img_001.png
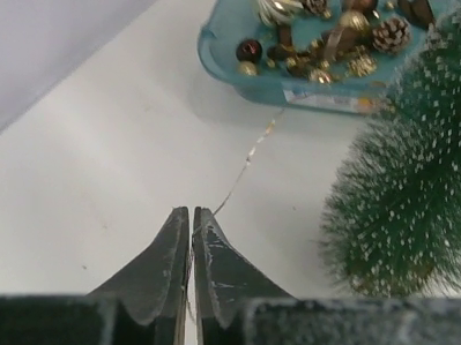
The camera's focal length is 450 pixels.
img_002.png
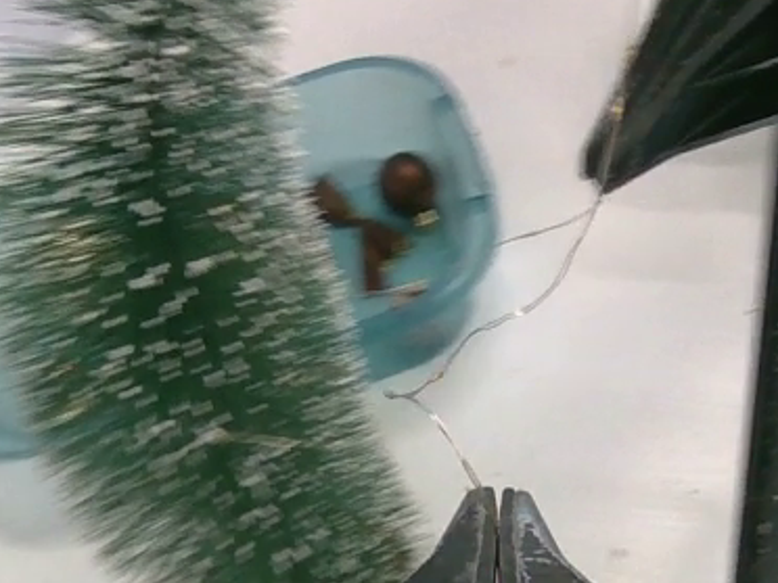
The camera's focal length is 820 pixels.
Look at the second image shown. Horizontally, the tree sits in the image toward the left.
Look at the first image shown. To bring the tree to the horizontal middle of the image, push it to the left.
